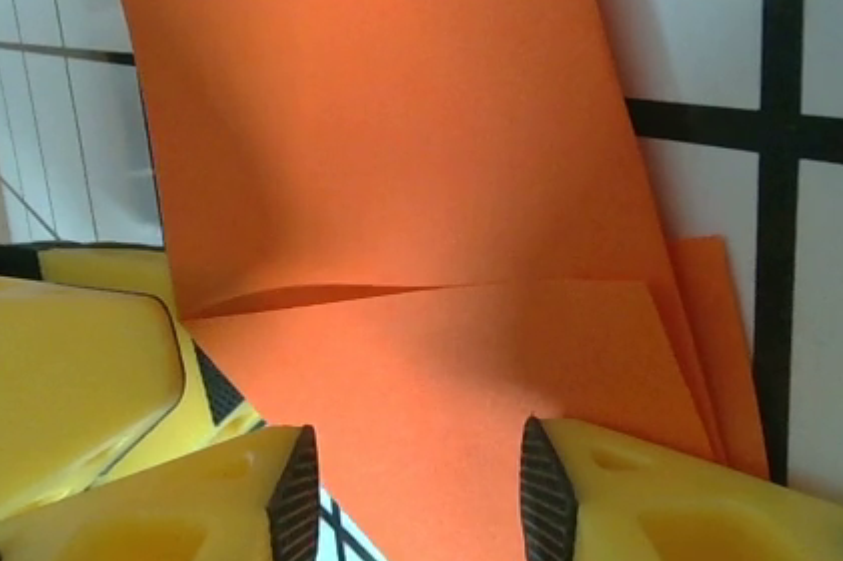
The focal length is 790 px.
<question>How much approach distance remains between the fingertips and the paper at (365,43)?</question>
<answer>3.6 centimetres.</answer>
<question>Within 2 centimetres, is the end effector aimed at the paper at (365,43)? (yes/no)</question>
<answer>No.</answer>
